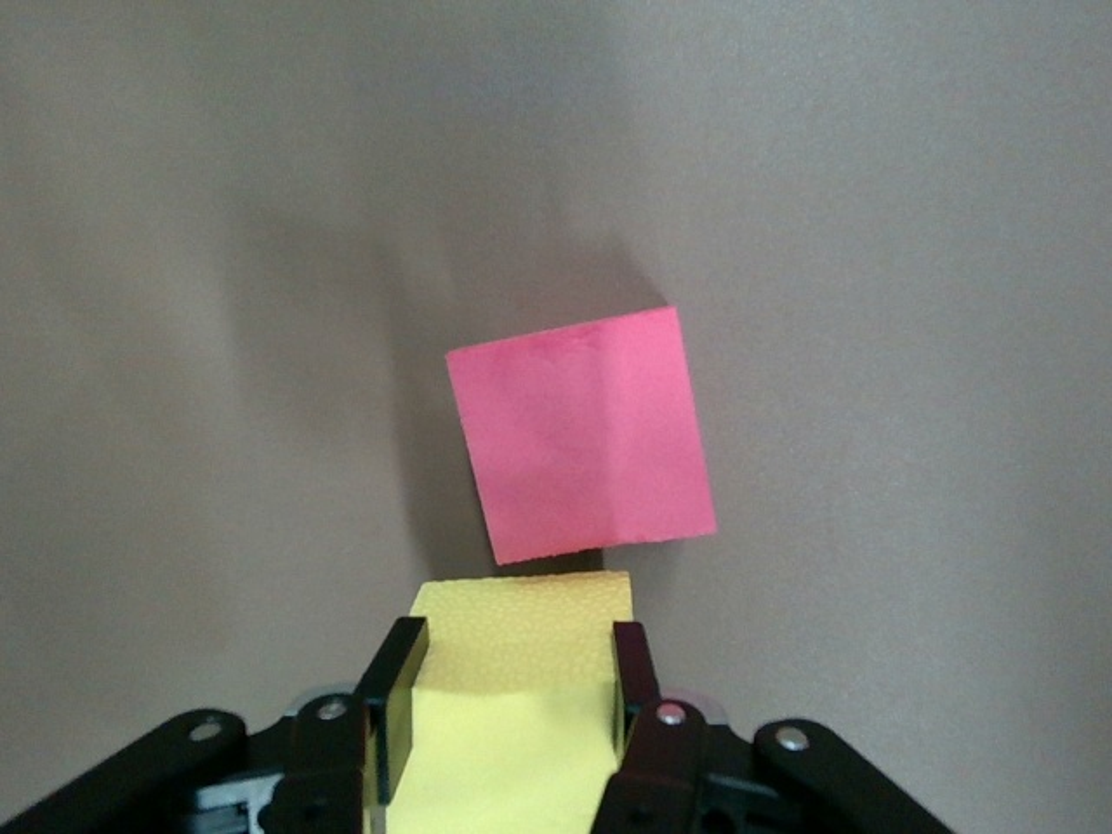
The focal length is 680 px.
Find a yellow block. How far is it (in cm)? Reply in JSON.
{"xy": [515, 681], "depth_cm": 13.9}
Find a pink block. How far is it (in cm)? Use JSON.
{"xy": [581, 426], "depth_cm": 17.4}
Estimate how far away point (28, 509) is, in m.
0.27
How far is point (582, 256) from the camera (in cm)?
22.4
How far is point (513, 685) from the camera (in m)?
0.14
